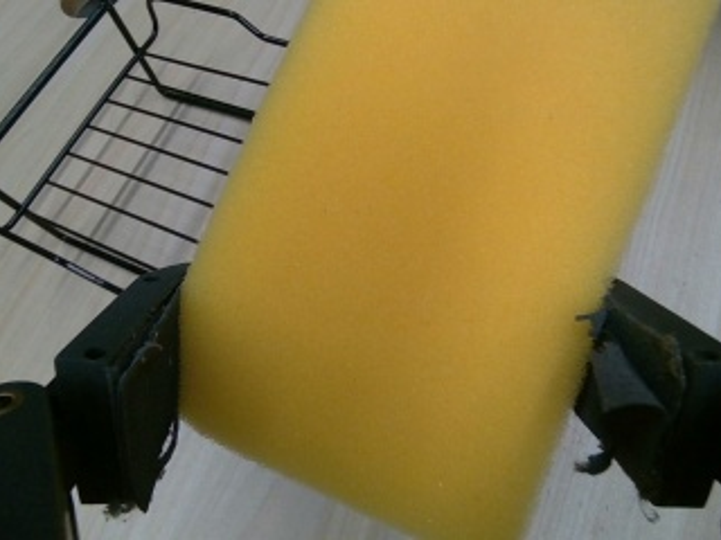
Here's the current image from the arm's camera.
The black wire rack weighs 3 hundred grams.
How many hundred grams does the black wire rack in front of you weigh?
The black wire rack weighs 3 hundred grams.
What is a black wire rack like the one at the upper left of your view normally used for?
It is normally used for holding or storing small items.
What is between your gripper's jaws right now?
A yellow sponge.
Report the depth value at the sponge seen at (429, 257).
7.9 cm
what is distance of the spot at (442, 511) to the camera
7.7 cm
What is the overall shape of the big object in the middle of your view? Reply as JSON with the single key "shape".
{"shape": "rectangular block"}
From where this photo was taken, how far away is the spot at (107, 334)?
7.0 cm
